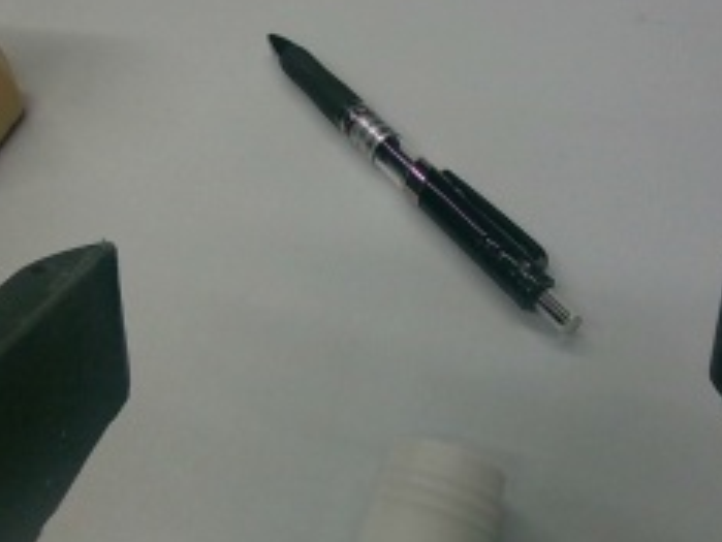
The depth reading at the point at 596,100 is 19.9 centimeters.
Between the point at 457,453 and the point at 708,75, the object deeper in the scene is the point at 708,75.
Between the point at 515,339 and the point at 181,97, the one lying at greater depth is the point at 181,97.
